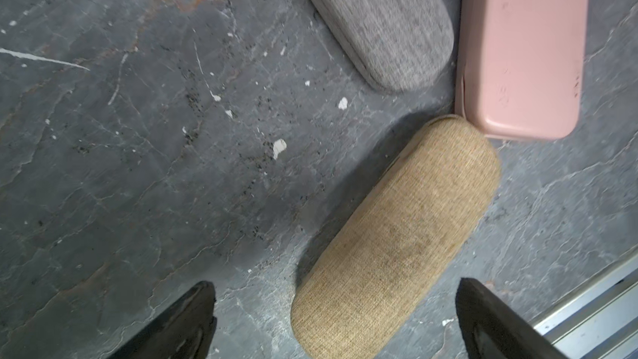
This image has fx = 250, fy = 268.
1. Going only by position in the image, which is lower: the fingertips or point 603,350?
point 603,350
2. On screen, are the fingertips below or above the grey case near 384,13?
below
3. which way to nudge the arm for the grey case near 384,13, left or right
right
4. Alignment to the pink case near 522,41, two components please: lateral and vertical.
right: 11.3 cm and up: 7.7 cm
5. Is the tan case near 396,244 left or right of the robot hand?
right
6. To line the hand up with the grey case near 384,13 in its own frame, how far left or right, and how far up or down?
right: 2.7 cm and up: 9.0 cm
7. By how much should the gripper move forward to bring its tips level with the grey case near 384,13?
9.9 cm
